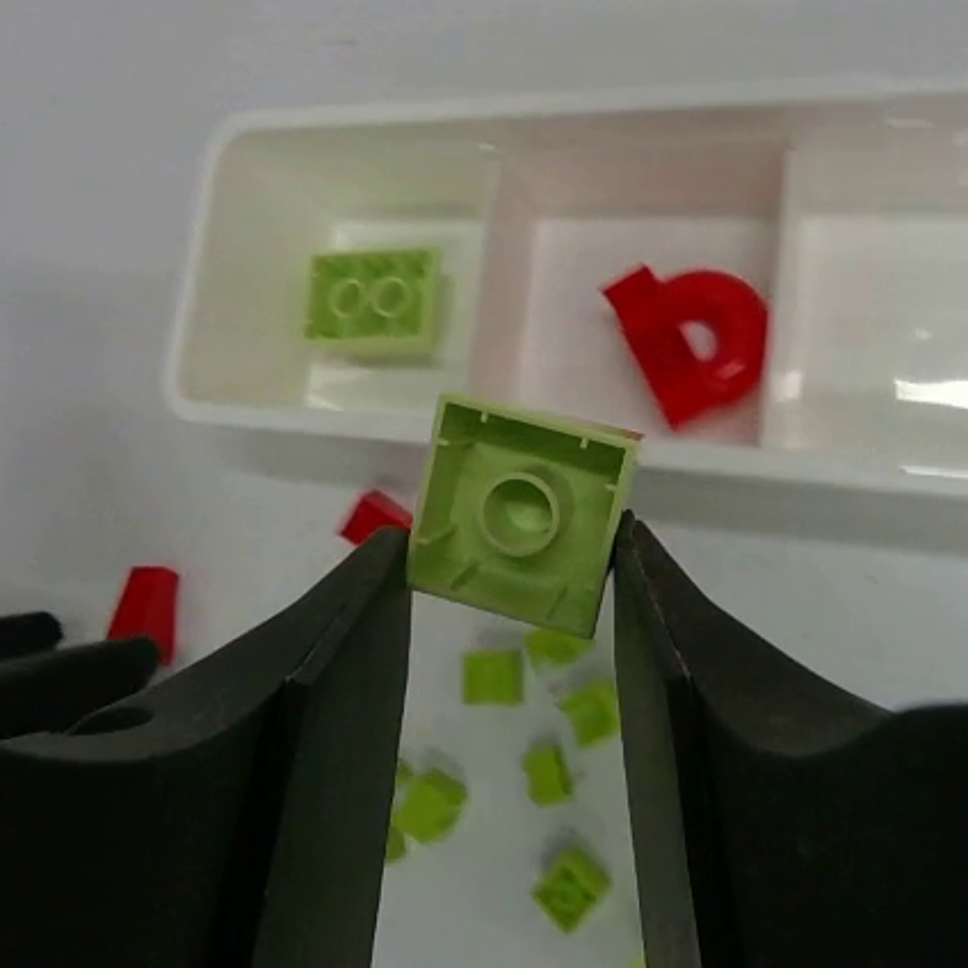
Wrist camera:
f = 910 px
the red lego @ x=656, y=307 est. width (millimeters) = 40
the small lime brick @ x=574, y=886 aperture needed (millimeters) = 19
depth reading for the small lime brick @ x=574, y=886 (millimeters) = 258
